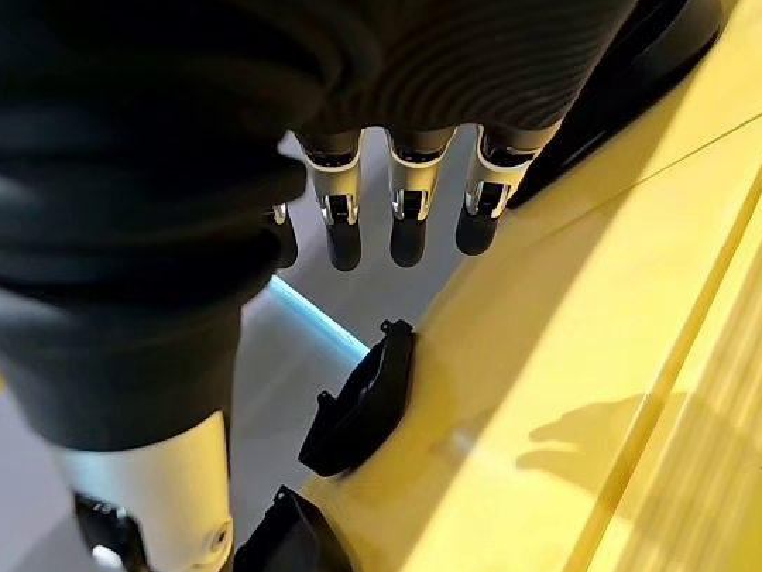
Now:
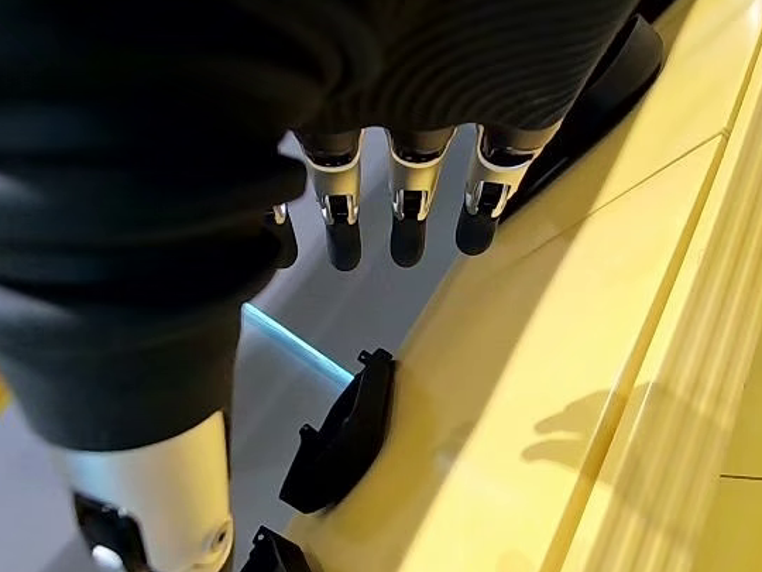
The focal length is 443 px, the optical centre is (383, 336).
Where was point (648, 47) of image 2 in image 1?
[706, 9]
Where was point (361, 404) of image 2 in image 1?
[382, 374]
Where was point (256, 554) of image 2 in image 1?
[275, 511]
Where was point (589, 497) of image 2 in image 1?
[631, 472]
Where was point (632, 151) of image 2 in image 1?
[685, 120]
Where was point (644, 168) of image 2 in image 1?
[699, 137]
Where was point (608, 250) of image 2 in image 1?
[657, 222]
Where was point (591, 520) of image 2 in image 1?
[634, 495]
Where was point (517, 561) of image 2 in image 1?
[550, 532]
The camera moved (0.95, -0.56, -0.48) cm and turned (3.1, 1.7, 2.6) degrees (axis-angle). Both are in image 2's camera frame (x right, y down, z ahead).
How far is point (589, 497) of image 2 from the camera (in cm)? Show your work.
Match in image 1: (631, 472)
Lens distortion: small
Corrected for the turn = (631, 472) rotated by (-3.1, -1.7, -2.6) degrees = (625, 485)
Parallax in x = 625 - 589 = 36 px
Pixels from centre = 625 - 383 = 242 px
Depth = (focal length * move right - pixels from centre * move ahead) / parallax = (443 * 0.95 - 242 * (-0.48)) / 36 = (420.85 - (-116.16)) / 36 = 537.01 / 36 = 14.9 cm
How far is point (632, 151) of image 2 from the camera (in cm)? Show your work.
Match in image 1: (685, 120)
Lens distortion: small
Corrected for the turn = (685, 120) rotated by (-3.1, -1.7, -2.6) degrees = (650, 140)
Parallax in x = 650 - 632 = 18 px
Pixels from centre = 650 - 383 = 267 px
Depth = (focal length * move right - pixels from centre * move ahead) / parallax = (443 * 0.95 - 267 * (-0.48)) / 18 = (420.85 - (-128.16)) / 18 = 549.01 / 18 = 30.5 cm
